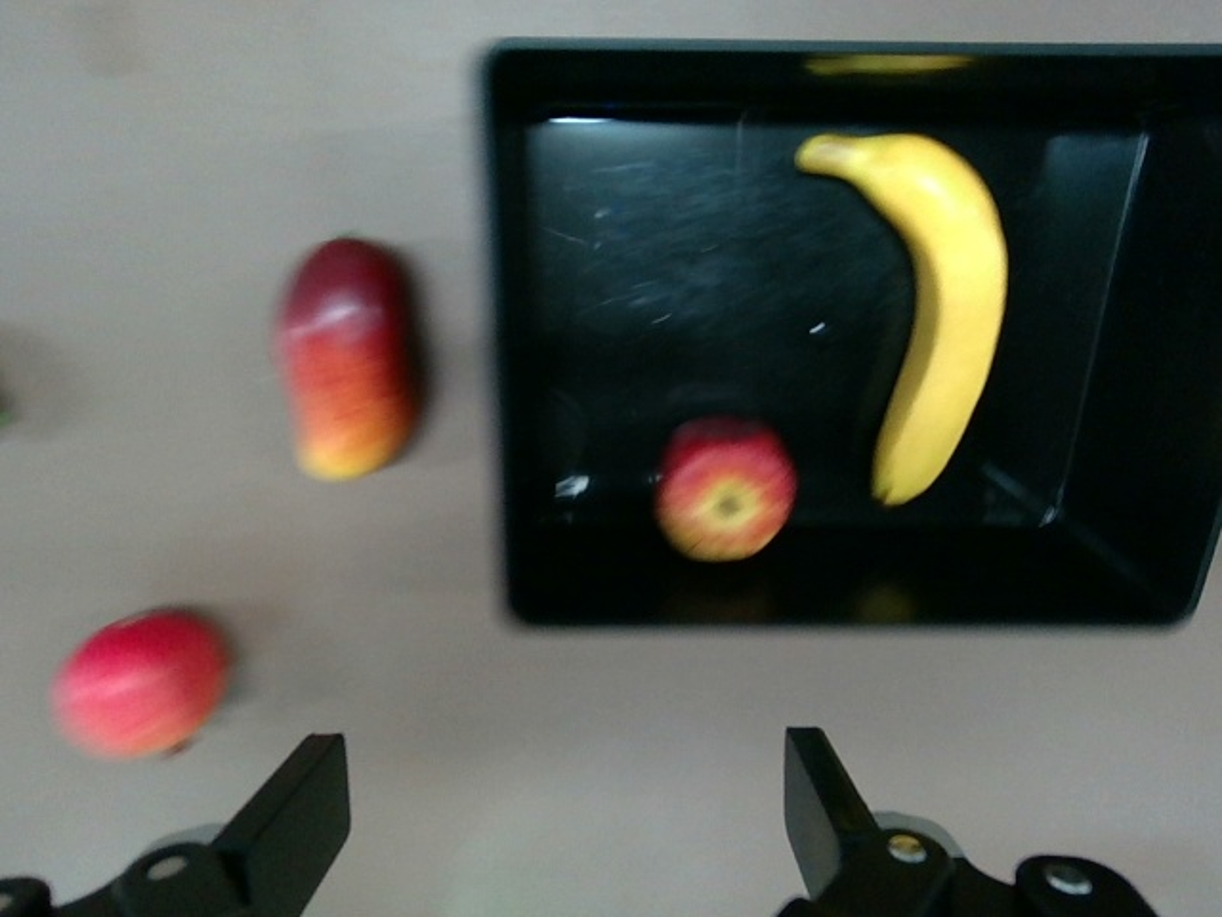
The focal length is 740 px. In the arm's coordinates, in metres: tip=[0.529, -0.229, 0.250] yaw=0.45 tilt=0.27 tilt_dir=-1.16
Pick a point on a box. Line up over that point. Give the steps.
Box: at (680, 277)
Going straight down, the gripper lands at: (600, 413)
Offset right in the picture ≈ 0.043 m
Offset up in the picture ≈ 0.071 m
Picture right, in the arm's axes = (cos(yaw), sin(yaw)) = (cos(0.45), sin(0.45)) = (0.900, 0.435)
Picture up, in the arm's axes = (-sin(yaw), cos(yaw)) = (-0.435, 0.900)
Move = offset right × picture right + offset up × picture up = 0.043 × (0.900, 0.435) + 0.071 × (-0.435, 0.900) = (0.008, 0.083) m
New position = tip + move = (0.529, -0.229) + (0.008, 0.083) = (0.537, -0.146) m
Length of the move = √(0.008² + 0.083²) = 0.083 m
Already lined up (within 0.02 m)? 0.083 ≥ 0.02, so no
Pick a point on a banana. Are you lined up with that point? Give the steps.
Banana: at (919, 182)
Going straight down, the gripper lands at: (600, 413)
Offset right in the picture ≈ 0.148 m
Offset up in the picture ≈ 0.116 m
Picture right, in the arm's axes = (cos(yaw), sin(yaw)) = (cos(0.45), sin(0.45)) = (0.900, 0.435)
Picture up, in the arm's axes = (-sin(yaw), cos(yaw)) = (-0.435, 0.900)
Move = offset right × picture right + offset up × picture up = 0.148 × (0.900, 0.435) + 0.116 × (-0.435, 0.900) = (0.083, 0.169) m
New position = tip + move = (0.529, -0.229) + (0.083, 0.169) = (0.612, -0.060) m
Length of the move = √(0.083² + 0.169²) = 0.188 m
Lined up (within 0.02 m)? 0.188 ≥ 0.02, so no
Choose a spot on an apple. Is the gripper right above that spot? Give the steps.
Apple: at (728, 482)
Going straight down, the gripper lands at: (600, 413)
Offset right in the picture ≈ 0.062 m
Offset up in the picture ≈ -0.018 m
Picture right, in the arm's axes = (cos(yaw), sin(yaw)) = (cos(0.45), sin(0.45)) = (0.900, 0.435)
Picture up, in the arm's axes = (-sin(yaw), cos(yaw)) = (-0.435, 0.900)
Move = offset right × picture right + offset up × picture up = 0.062 × (0.900, 0.435) + (-0.018) × (-0.435, 0.900) = (0.064, 0.011) m
New position = tip + move = (0.529, -0.229) + (0.064, 0.011) = (0.593, -0.218) m
Length of the move = √(0.064² + 0.011²) = 0.065 m
Lined up (within 0.02 m)? 0.065 ≥ 0.02, so no
